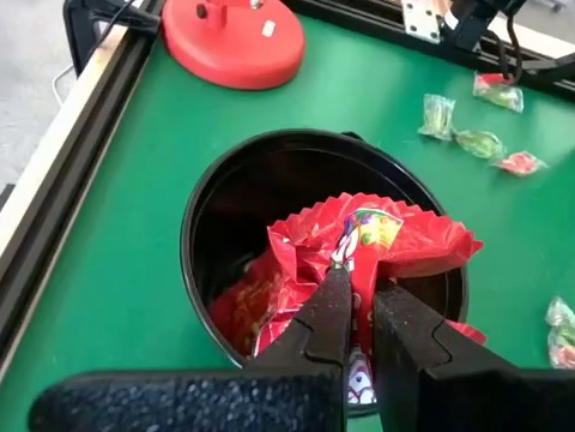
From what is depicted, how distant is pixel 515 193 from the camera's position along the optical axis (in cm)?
40.8

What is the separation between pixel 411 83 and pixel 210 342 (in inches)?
14.91

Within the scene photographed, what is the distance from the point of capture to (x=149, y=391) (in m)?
0.04

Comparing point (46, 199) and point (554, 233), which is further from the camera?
point (554, 233)

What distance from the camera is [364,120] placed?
16.23 inches

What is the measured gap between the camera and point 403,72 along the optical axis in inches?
18.63

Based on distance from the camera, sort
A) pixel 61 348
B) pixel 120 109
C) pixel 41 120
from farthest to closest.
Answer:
1. pixel 41 120
2. pixel 120 109
3. pixel 61 348

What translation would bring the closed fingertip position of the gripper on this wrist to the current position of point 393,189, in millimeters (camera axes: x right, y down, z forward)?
(45, -37, 126)

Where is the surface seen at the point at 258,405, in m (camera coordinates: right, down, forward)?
(-0.003, 0.017, 0.036)

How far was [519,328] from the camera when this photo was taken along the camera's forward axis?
0.32 m

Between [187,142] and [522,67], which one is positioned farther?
[522,67]

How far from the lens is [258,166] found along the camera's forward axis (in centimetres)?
22.5

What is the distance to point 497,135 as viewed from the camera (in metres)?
0.46

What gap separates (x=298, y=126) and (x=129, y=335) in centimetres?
23.7

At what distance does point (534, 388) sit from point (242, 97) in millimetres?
383

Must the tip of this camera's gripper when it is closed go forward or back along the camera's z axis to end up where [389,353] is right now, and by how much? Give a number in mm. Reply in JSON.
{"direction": "back", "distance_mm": 35}

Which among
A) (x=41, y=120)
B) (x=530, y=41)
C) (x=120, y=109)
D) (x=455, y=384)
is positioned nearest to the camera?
(x=455, y=384)

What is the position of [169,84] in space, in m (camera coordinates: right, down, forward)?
(-0.109, -0.122, 0.373)

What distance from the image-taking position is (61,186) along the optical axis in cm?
28.6

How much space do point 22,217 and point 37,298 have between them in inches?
2.11

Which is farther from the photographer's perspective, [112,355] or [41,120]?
[41,120]

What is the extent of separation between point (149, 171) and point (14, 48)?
1.47 meters

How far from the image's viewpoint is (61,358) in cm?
24.2

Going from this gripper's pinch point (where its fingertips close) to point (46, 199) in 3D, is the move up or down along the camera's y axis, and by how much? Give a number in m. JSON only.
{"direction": "up", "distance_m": 0.031}

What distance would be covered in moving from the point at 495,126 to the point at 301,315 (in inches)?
18.99

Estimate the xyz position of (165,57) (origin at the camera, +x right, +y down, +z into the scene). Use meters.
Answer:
(-0.118, -0.155, 0.390)

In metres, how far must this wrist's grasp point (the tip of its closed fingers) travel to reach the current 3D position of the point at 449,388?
0.06
